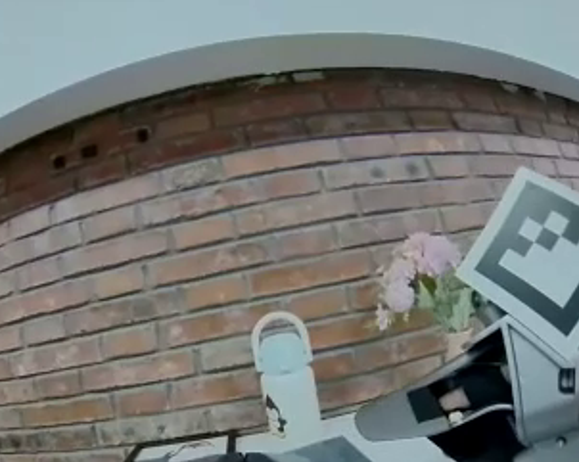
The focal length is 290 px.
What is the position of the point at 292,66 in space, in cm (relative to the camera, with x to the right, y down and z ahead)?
(1.2, -33.3, 57.9)

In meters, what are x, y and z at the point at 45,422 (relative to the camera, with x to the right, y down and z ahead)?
(-0.503, 0.368, 0.374)

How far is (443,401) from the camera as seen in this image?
13.1 cm

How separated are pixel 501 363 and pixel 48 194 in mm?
734

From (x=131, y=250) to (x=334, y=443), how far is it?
49.7cm

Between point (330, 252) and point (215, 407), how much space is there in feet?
1.199

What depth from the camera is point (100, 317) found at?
0.456 metres

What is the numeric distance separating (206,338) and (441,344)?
47.8cm

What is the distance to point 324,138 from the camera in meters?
0.612

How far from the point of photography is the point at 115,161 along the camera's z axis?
21.20 inches

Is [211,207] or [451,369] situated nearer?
[451,369]

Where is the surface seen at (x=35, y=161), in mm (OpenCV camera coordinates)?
(-547, -190, 515)

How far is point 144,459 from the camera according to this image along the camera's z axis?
34.5cm

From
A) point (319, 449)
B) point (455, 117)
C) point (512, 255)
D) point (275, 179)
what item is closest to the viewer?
point (512, 255)

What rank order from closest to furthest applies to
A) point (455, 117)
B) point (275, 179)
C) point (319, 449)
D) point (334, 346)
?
point (319, 449), point (334, 346), point (275, 179), point (455, 117)

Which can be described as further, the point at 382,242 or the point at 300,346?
the point at 382,242

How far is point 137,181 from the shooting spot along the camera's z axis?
1.754ft

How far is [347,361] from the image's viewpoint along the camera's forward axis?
50.6 cm

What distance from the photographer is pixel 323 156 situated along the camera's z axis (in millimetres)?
601

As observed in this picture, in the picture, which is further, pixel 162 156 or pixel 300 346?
pixel 162 156

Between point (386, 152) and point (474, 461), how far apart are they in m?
0.584

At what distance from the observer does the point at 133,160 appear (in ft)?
1.786

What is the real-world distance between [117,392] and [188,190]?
1.367 ft
